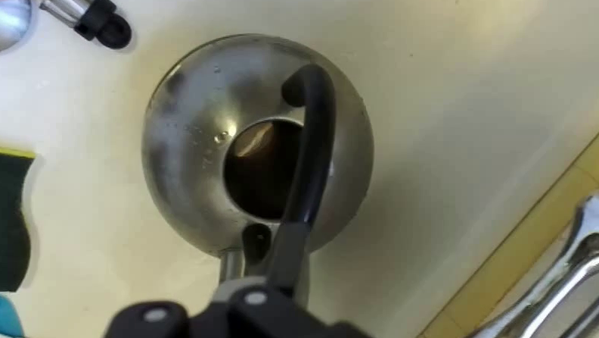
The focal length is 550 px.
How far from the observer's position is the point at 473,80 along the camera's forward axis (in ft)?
1.768

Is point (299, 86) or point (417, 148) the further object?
point (417, 148)

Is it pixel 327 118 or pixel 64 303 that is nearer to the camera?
pixel 327 118

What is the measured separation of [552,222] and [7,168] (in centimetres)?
42.6

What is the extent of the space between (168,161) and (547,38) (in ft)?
1.192

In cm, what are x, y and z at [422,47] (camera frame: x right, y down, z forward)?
(11.9, -11.7, 53.1)

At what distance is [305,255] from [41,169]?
405 mm

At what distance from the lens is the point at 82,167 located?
1.617ft

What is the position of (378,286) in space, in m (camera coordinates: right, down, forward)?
(0.070, 0.104, 0.484)

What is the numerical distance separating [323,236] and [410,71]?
19.5 centimetres

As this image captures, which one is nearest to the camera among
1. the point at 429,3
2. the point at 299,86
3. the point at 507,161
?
the point at 299,86

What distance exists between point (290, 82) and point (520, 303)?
20.8cm

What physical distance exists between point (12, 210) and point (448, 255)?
1.151 ft

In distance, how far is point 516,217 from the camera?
0.418m

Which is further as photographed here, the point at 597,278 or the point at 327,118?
the point at 327,118

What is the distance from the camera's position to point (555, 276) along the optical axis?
0.257 meters

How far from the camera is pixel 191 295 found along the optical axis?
53.4cm

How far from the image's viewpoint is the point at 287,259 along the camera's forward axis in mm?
135

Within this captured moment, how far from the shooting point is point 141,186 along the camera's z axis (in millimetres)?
507

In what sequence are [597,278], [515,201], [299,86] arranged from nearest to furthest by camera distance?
[597,278]
[299,86]
[515,201]

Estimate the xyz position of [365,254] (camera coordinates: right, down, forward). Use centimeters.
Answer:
(6.5, 8.2, 53.1)

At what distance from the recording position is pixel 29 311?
1.663 ft

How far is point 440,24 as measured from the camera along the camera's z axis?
52.9 cm
